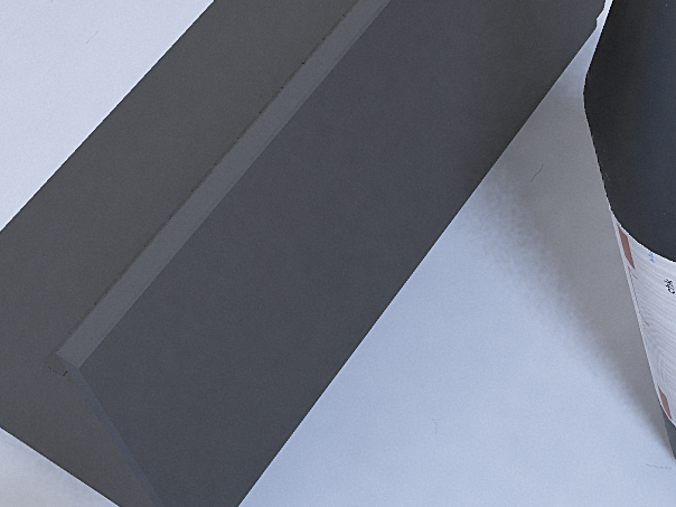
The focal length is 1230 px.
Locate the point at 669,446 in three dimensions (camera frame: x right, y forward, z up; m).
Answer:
(0.127, 0.468, -0.073)

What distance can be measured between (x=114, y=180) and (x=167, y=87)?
0.067m

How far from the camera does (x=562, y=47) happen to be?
1.910 feet

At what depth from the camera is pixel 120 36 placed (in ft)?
2.459

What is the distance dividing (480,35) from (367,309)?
0.433 ft

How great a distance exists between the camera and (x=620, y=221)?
1.140 ft

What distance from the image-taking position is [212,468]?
0.459 metres

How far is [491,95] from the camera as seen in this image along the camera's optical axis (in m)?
0.520

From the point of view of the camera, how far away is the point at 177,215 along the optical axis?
13.27 inches

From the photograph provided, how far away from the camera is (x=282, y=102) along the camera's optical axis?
35.2 centimetres

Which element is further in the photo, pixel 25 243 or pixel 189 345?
pixel 25 243

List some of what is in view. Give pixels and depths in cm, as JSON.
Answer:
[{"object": "laptop", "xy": [251, 234], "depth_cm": 37.1}]

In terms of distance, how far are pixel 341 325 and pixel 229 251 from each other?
0.151 m

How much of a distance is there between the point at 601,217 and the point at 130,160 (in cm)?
25.5

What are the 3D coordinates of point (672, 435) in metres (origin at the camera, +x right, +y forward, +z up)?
(0.121, 0.443, -0.066)

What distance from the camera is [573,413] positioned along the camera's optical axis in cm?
49.0
